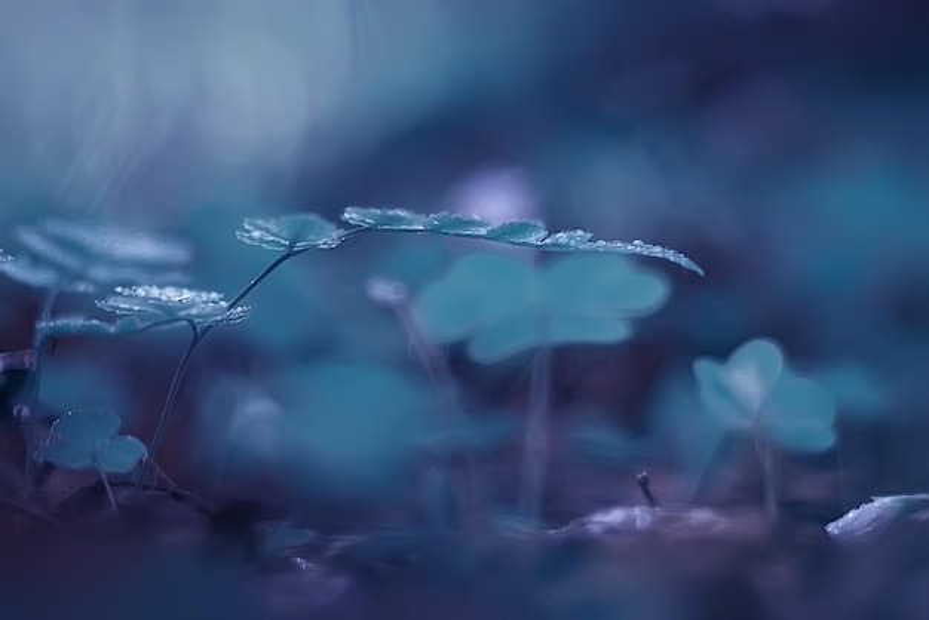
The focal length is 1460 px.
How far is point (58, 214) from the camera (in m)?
0.180
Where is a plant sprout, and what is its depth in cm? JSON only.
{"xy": [536, 322], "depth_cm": 17.6}
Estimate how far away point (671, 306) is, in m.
0.178
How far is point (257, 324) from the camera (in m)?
0.177
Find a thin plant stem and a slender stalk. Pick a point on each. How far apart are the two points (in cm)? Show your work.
Thin plant stem: at (184, 362), depth ≈ 17.8 cm
Slender stalk: at (444, 398), depth ≈ 17.6 cm
Offset in the image plane ≈ 3.2 cm
Depth offset = 17.8 - 17.6 = 0.2 cm
Total distance = sqrt(offset in the image plane^2 + depth offset^2) = sqrt(3.2^2 + 0.2^2) = 3.2 cm
